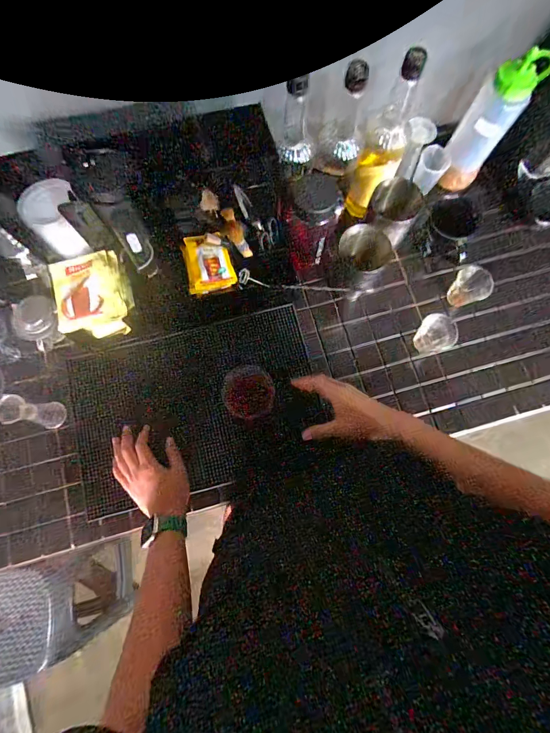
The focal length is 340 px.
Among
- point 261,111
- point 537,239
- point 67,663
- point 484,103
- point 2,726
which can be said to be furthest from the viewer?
point 67,663

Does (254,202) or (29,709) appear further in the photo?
(29,709)

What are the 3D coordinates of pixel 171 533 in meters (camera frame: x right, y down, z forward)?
(-0.153, 0.246, 0.503)

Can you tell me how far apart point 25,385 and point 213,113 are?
1.839ft

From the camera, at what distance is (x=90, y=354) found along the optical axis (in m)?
0.59

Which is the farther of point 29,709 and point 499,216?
point 29,709

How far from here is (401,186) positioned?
53.7 centimetres

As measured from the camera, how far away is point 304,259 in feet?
2.10

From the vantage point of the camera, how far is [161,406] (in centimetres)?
59.0

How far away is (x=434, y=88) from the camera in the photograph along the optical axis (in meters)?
0.74

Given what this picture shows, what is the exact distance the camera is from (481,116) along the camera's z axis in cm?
60.5

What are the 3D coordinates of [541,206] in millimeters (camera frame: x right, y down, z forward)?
(543, -327, 695)

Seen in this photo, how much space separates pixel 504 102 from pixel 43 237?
77.9 centimetres

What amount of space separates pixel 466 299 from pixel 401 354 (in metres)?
0.16

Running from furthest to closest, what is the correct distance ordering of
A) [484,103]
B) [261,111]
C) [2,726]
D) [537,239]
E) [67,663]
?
1. [67,663]
2. [2,726]
3. [537,239]
4. [484,103]
5. [261,111]

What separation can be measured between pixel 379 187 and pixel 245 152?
22.3cm

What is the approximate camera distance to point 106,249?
56.1 cm

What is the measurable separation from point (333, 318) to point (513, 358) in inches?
12.42

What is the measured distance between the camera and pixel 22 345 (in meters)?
0.64

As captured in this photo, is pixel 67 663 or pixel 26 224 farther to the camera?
pixel 67 663

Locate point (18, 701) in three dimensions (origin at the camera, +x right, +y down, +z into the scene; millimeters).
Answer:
(-914, 1193, 1214)

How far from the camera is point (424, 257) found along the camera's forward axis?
26.15 inches

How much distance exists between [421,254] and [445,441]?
0.39 meters
